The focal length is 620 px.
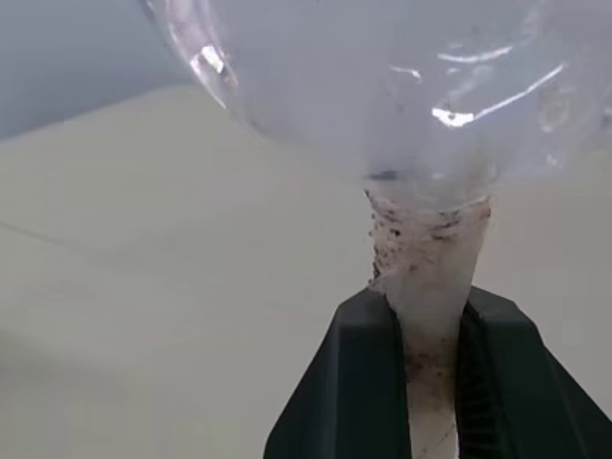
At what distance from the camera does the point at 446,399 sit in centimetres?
8.5

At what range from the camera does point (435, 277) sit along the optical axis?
76mm

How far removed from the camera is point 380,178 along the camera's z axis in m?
0.071

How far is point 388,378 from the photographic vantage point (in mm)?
69

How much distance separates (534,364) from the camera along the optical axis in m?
0.071

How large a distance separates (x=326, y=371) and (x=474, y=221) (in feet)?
0.084

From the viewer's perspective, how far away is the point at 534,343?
0.074 meters

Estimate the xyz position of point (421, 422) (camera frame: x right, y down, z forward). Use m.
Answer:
(0.017, 0.028, 0.086)

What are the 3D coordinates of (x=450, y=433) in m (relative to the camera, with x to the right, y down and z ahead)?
(0.022, 0.030, 0.089)

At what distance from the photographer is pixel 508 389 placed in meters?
0.067

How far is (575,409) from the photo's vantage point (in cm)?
6.5

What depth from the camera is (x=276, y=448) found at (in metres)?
0.067

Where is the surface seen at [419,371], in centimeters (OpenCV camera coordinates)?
(1.6, 2.0, 8.3)

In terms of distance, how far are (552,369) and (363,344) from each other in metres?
0.023
